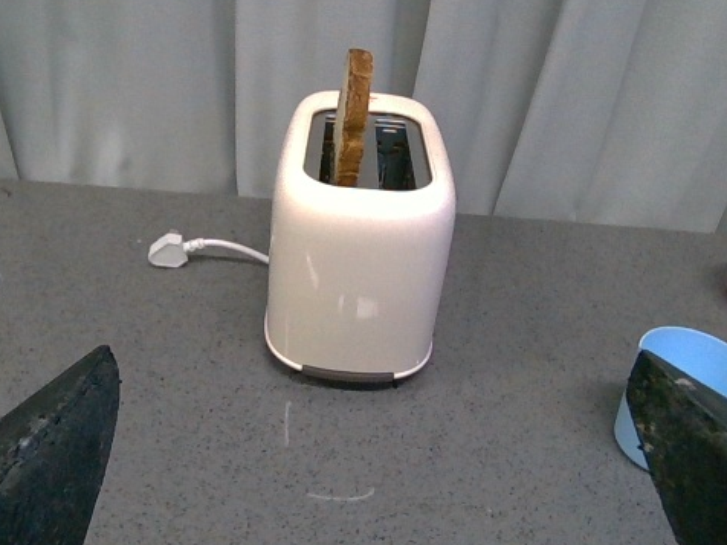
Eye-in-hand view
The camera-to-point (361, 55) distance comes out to 41.1 cm.
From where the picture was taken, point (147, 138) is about 68.3 cm away.
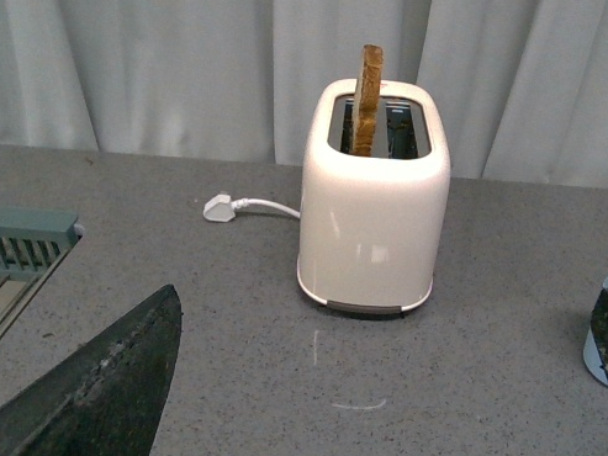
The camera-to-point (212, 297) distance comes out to 50.1 cm.
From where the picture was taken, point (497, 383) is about 41.8 cm away.
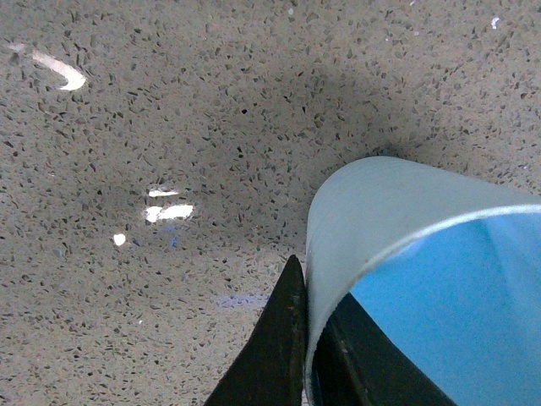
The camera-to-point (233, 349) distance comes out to 16.3 cm.
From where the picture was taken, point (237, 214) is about 14.6 cm away.
